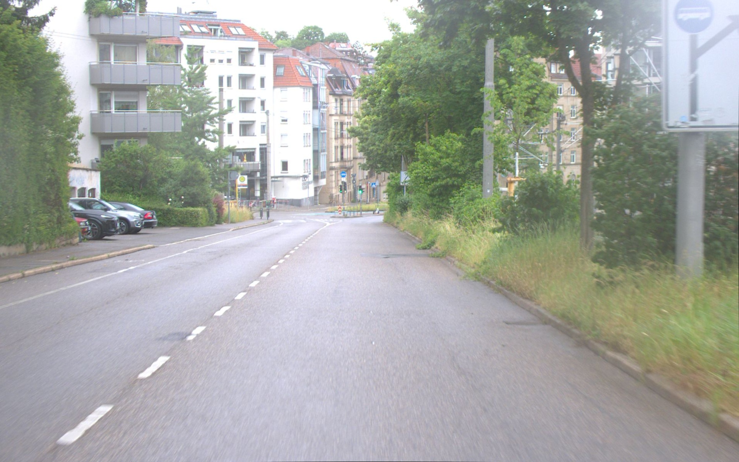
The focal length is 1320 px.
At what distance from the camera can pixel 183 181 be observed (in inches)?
2936

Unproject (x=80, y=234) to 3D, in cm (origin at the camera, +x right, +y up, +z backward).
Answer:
(-866, -25, -3983)

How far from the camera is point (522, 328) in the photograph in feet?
52.0

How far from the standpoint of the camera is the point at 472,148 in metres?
40.0

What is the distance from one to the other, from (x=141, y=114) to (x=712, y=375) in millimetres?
69537

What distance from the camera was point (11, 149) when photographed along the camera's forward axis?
31738mm

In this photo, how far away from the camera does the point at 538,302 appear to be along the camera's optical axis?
18924 millimetres

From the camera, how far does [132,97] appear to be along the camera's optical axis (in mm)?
79107

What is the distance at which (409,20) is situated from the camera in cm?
4994

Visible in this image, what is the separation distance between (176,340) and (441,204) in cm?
3934

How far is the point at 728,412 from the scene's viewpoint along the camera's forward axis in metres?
8.88

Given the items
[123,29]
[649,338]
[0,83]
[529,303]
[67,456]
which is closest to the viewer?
[67,456]

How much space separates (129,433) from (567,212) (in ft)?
54.0

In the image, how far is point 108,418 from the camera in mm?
9012

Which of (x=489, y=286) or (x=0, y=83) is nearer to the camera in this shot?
(x=489, y=286)

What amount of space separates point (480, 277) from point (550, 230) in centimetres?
230

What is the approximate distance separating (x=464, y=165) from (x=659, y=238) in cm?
3087

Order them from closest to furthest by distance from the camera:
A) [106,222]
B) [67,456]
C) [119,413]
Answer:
1. [67,456]
2. [119,413]
3. [106,222]

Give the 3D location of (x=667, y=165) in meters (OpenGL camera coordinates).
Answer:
(3.25, 0.65, -14.23)

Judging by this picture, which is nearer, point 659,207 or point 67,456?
point 67,456

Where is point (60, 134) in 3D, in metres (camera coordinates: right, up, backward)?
(-8.67, 2.58, -37.32)

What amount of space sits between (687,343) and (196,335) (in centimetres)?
583
